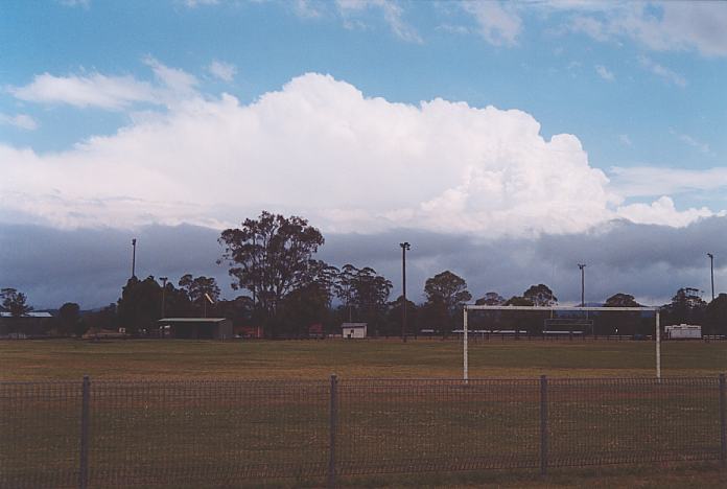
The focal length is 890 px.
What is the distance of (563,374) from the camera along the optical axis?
35.5 meters

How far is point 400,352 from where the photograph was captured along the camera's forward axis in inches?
2478

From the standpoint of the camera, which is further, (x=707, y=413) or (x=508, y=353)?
(x=508, y=353)

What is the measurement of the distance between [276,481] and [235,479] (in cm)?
51

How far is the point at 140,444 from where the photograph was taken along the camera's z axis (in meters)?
13.2

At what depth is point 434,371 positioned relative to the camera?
38.2m

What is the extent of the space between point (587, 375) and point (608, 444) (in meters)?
22.0

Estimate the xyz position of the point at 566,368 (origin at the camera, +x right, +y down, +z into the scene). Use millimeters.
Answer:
(9404, 5729, 41031)

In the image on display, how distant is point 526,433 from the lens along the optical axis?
15.3 meters

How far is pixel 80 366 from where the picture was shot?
41438 mm

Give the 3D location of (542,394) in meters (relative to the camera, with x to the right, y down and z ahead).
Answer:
(2.36, 1.97, 11.66)

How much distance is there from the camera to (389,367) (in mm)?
41156

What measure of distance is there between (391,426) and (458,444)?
2.21m

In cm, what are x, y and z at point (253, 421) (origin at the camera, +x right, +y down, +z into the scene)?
(-194, 312, 1561)

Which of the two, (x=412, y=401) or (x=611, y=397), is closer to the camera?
(x=412, y=401)

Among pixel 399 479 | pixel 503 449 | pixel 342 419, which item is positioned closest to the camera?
pixel 399 479

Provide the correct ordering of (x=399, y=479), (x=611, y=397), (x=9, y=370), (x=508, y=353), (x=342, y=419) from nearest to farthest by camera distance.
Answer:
(x=399, y=479), (x=342, y=419), (x=611, y=397), (x=9, y=370), (x=508, y=353)

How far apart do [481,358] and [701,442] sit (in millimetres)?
39290

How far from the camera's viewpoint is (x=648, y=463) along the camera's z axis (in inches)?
498

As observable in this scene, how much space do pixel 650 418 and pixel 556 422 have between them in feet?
6.38

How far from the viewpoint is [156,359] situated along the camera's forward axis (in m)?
49.0

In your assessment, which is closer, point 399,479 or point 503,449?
point 399,479

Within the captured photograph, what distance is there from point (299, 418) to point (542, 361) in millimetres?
35588
